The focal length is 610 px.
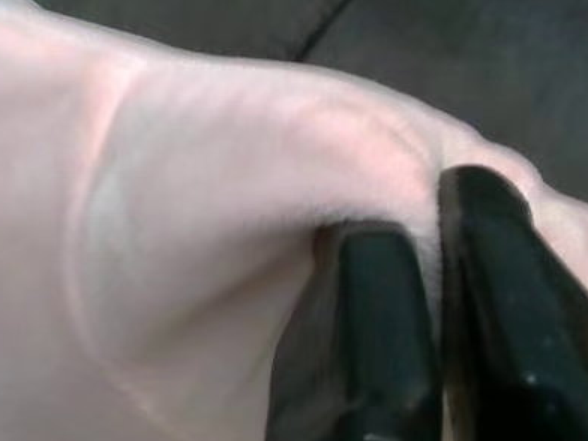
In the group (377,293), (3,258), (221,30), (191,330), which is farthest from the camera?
(221,30)

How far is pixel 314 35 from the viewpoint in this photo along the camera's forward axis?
1.745 ft

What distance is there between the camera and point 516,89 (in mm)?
500

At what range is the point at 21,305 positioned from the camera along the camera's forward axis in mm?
115

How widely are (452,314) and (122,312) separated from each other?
0.053 metres

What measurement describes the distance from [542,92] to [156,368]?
1.568ft

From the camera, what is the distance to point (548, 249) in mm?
76

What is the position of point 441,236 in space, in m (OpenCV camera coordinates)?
(0.019, 0.002, 0.078)

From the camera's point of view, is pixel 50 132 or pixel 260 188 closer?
pixel 260 188

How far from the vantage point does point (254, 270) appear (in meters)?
0.084

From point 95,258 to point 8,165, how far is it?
3.1cm

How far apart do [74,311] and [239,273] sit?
0.120 ft

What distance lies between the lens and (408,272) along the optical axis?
0.214ft

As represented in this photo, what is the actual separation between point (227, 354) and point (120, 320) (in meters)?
0.018

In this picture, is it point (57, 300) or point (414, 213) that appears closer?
point (414, 213)

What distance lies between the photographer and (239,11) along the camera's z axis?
1.510ft

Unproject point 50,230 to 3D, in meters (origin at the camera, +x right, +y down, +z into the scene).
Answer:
(-0.042, 0.002, 0.107)

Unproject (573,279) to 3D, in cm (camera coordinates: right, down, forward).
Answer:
(3.3, 0.7, 7.0)

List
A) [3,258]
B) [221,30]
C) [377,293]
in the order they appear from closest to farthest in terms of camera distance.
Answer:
[377,293]
[3,258]
[221,30]

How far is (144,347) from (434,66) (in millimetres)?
477

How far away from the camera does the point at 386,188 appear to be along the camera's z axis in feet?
0.243

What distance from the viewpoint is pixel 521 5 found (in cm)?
57.2

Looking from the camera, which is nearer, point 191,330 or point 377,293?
point 377,293
